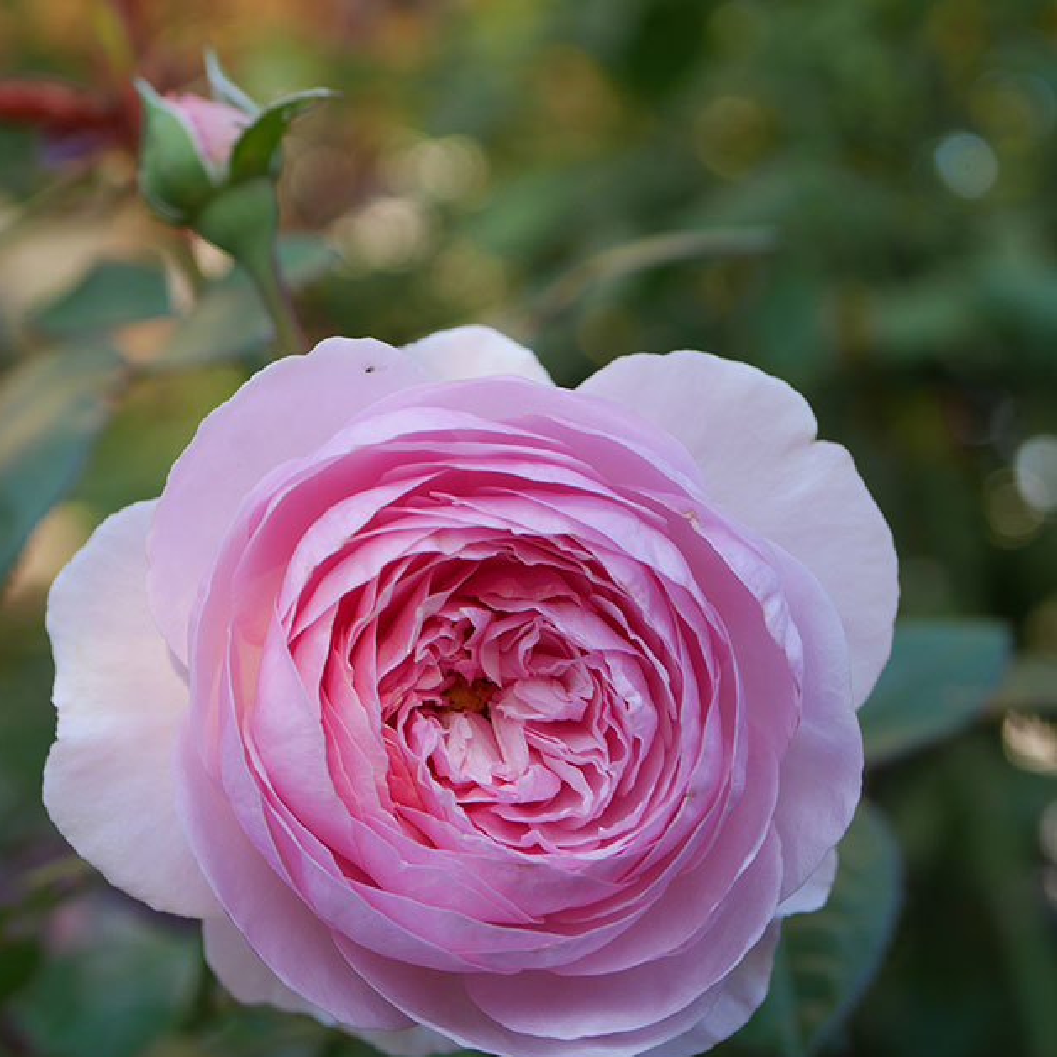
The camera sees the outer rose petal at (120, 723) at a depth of 0.234 m.
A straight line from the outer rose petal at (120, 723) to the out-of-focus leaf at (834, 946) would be 0.099 m long.
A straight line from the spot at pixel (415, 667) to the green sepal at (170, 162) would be 0.076 m long.
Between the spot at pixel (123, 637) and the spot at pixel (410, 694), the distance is 0.034 m.
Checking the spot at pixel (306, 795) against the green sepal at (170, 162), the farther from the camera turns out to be the green sepal at (170, 162).
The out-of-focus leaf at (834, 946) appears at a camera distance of 0.269 m.
